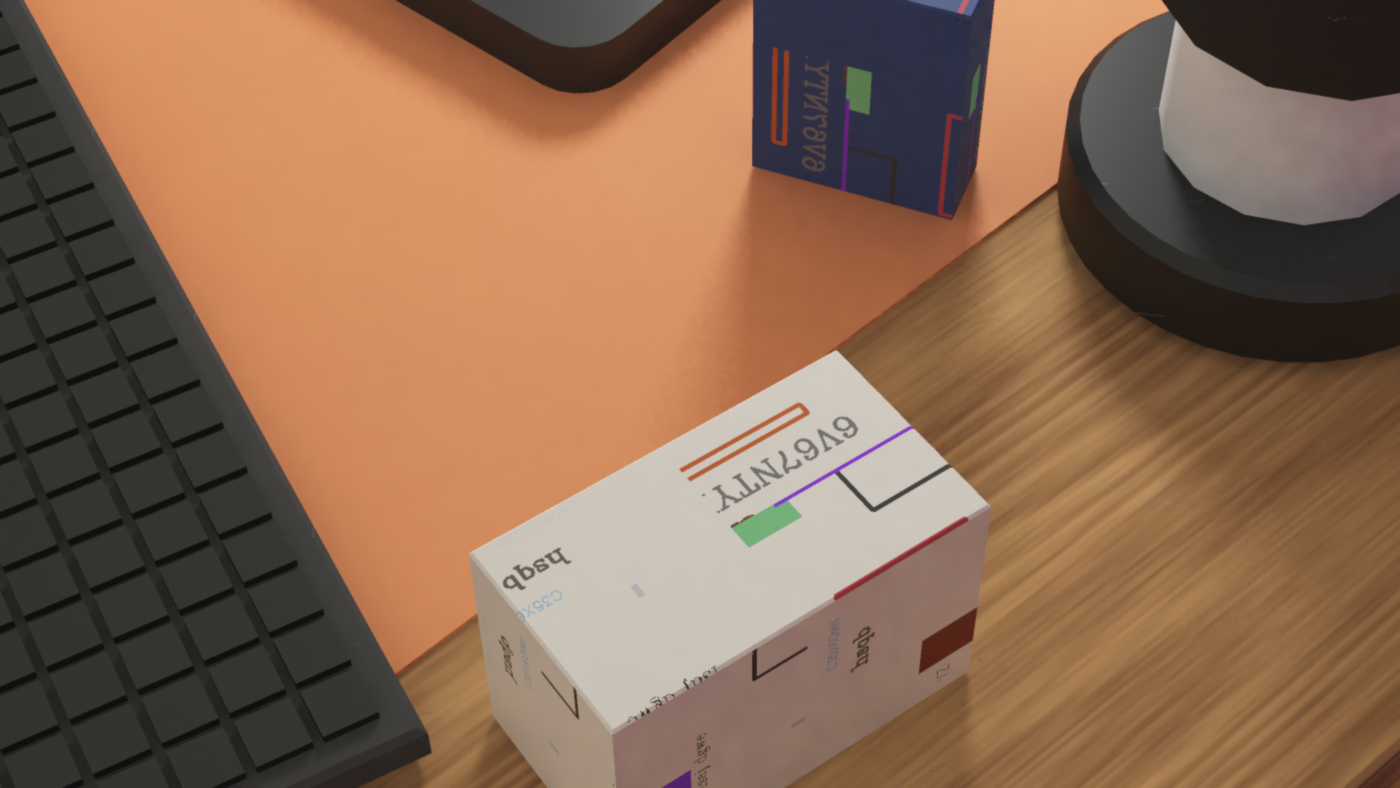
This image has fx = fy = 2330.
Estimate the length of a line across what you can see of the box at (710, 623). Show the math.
Actual size ≈ 14.1 cm
Edges: (509, 735), (966, 482)
Apparent size = √((966 - 509)² + (735 - 482)²) = 522 px
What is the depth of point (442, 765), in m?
0.631
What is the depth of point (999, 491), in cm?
68.8
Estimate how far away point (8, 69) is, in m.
0.784
